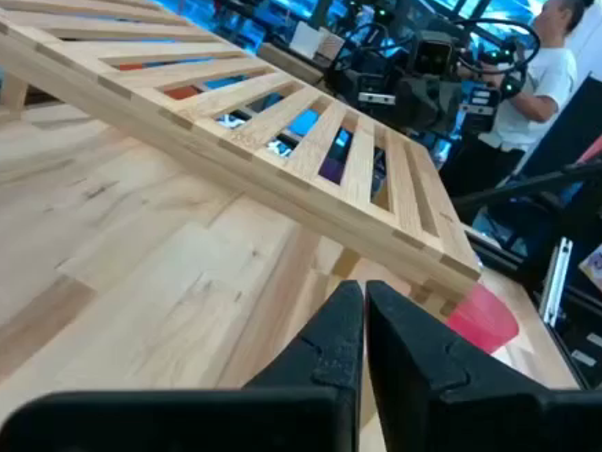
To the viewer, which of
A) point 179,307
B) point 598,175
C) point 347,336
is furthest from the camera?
point 598,175

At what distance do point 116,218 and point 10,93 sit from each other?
0.223m

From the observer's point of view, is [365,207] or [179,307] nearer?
[365,207]

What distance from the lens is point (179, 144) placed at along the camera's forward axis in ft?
0.642

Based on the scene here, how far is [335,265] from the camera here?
514 mm

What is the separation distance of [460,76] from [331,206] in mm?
464

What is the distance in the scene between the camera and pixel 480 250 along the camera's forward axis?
2.639 ft

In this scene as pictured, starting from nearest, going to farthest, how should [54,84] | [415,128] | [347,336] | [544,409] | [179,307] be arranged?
[544,409]
[347,336]
[54,84]
[179,307]
[415,128]

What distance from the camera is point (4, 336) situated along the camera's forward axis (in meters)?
0.262

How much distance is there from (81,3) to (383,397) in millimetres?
298

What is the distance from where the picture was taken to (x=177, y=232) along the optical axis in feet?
1.470

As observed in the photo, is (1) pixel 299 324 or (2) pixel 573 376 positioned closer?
(1) pixel 299 324

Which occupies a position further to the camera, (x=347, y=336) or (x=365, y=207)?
(x=365, y=207)

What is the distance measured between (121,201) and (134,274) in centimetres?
11.9

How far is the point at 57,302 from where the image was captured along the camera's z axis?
0.988 feet

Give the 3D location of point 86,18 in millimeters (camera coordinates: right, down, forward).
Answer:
(-127, -122, 267)

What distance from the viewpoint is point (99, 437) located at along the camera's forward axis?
36 millimetres

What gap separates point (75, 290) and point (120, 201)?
149 mm

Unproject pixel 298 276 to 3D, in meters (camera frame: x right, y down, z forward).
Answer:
(-0.002, 0.055, 0.487)

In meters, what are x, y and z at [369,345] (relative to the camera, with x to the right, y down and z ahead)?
(0.014, 0.025, 0.092)

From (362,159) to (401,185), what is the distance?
0.092 ft

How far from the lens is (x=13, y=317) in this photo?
0.275 m

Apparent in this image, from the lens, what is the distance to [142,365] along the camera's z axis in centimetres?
28.8
